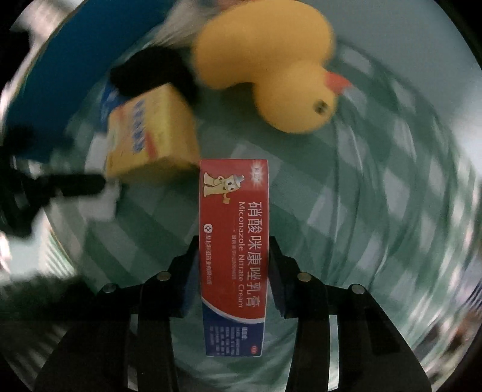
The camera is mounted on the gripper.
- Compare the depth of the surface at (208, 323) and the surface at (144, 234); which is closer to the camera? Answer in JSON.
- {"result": "surface at (208, 323)"}
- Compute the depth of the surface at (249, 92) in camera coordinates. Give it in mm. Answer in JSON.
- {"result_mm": 158}
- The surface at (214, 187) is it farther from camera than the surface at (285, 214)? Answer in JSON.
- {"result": false}
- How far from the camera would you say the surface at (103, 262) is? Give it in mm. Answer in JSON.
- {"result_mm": 155}
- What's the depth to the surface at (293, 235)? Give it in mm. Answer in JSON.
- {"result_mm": 140}
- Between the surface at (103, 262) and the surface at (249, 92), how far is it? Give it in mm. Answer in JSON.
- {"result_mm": 235}
